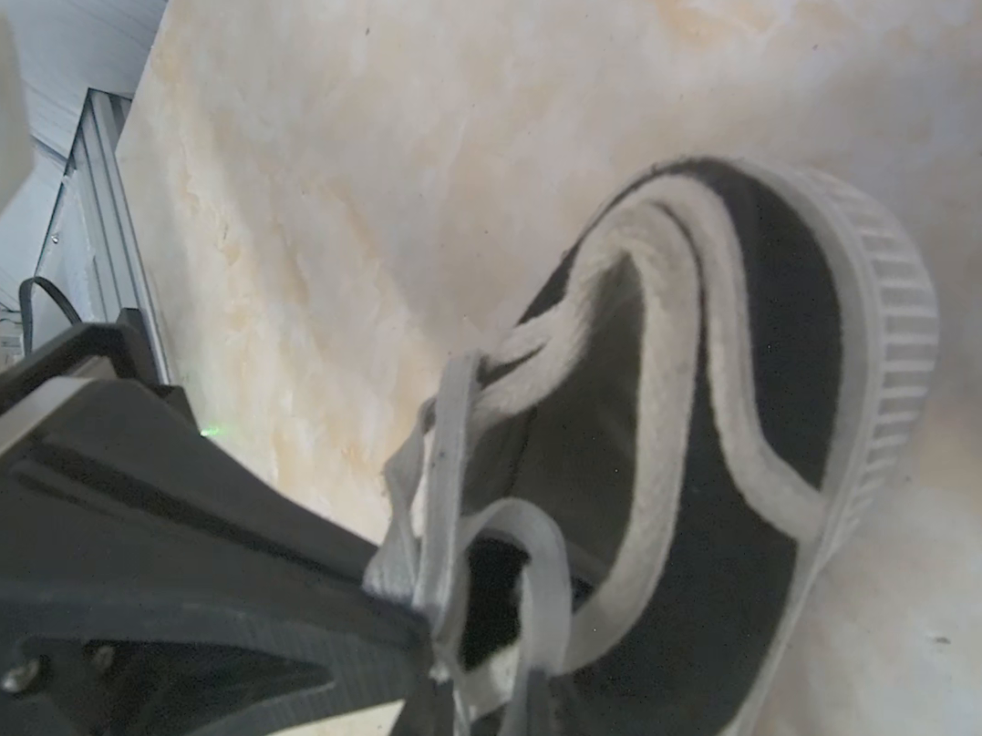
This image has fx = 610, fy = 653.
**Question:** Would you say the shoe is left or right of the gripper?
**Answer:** right

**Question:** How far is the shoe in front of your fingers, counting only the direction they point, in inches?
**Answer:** 0.4

